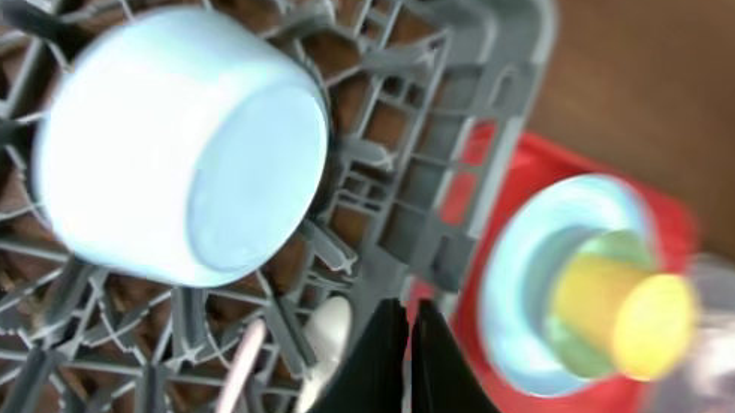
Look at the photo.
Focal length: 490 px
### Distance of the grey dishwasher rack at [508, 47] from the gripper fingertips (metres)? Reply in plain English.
Looks like 0.204 meters.

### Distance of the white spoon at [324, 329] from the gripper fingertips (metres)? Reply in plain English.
Looks like 0.211 meters.

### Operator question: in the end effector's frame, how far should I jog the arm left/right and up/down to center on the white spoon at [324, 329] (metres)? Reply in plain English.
The gripper should go 0.051 meters left and 0.148 meters down.

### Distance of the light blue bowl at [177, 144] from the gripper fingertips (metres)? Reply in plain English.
Looks like 0.116 meters.

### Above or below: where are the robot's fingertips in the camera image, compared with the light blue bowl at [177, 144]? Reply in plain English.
In the camera image, the robot's fingertips are below the light blue bowl at [177, 144].

